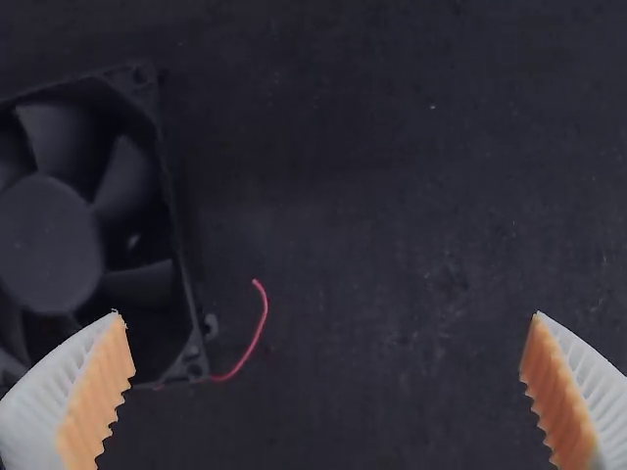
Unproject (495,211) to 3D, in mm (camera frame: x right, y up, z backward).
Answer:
(61, 12, -181)

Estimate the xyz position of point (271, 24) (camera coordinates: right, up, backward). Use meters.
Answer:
(-0.016, 0.071, -0.159)

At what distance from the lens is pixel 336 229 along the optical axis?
0.178 metres

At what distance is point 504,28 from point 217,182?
0.369ft

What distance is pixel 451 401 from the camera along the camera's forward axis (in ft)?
0.657

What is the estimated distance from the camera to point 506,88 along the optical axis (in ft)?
0.558

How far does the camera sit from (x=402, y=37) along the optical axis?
0.163 metres

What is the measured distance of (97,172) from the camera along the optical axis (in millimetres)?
145

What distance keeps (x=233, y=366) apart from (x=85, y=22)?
0.442 feet

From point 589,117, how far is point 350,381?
13.5 centimetres

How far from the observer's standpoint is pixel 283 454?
20.1 centimetres

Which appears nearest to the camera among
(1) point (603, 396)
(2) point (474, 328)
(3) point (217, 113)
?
(1) point (603, 396)

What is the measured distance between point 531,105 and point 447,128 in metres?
0.034

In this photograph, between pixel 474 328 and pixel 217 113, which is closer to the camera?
pixel 217 113

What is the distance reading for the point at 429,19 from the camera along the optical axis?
0.162 m

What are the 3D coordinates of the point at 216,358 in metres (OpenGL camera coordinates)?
(-0.038, -0.040, -0.187)

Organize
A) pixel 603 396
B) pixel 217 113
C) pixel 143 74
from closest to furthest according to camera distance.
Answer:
pixel 603 396
pixel 143 74
pixel 217 113

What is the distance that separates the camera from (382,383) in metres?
0.195

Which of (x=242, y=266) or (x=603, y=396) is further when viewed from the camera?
(x=242, y=266)

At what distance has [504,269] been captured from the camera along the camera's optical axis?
7.37 inches

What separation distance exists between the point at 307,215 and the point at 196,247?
38mm

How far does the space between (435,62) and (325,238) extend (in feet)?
0.230

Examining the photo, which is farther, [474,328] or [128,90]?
[474,328]
